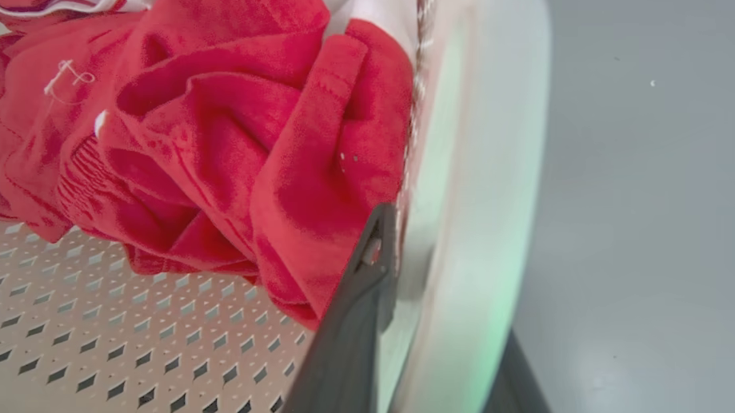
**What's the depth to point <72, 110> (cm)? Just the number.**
19.6

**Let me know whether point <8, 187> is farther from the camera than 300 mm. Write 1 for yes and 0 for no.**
0

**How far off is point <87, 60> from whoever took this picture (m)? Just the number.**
0.192

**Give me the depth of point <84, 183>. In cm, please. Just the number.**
18.2

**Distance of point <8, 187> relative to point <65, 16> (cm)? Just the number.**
9.4

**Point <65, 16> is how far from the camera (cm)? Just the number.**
20.4

